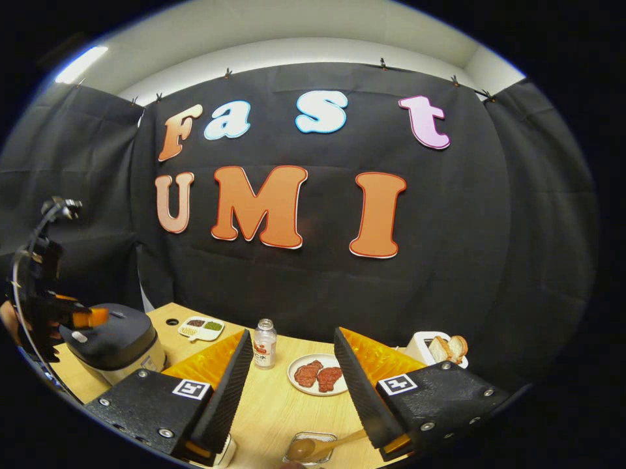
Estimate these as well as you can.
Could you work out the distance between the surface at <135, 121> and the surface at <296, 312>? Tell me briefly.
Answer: 137.9cm or so.
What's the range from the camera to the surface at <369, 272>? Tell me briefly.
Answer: I'd say 62.8cm.
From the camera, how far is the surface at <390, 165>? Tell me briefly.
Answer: That's 58.9cm.
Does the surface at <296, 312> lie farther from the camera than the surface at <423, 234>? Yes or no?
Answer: yes
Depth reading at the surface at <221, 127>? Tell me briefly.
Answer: The camera is 66.0cm from the surface at <221, 127>.
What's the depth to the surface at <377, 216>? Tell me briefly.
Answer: 60.8cm from the camera.
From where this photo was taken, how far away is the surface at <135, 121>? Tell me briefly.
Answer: Somewhere near 66.1cm.
